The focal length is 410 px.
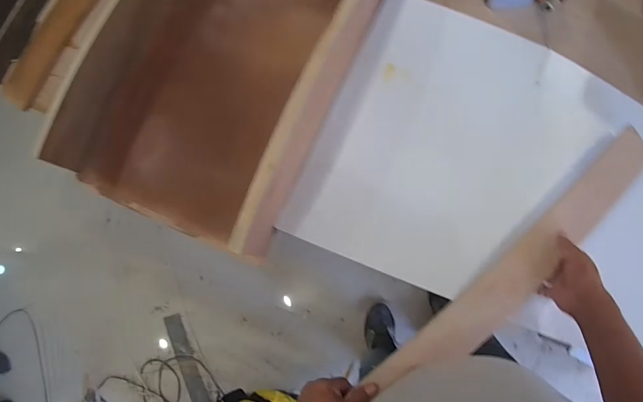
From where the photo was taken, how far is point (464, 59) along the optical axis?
65.0 cm

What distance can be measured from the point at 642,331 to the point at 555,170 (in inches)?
13.85

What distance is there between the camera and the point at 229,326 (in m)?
1.366

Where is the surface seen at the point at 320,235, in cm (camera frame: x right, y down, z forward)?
(-0.2, 5.2, 61.8)

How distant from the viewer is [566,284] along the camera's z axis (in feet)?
1.638

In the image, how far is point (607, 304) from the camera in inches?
16.90

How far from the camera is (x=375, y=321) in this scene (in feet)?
4.285

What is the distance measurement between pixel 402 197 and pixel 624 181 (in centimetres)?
39.0

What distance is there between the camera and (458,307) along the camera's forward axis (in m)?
0.569

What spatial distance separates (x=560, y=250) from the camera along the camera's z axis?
20.87 inches

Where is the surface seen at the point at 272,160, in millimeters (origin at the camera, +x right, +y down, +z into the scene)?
(-62, -52, 508)

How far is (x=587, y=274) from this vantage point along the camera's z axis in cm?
47.4

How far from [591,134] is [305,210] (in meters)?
0.526

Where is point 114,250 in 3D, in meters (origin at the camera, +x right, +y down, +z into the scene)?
(-0.824, 0.174, 1.435)

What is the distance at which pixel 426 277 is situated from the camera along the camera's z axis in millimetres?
591
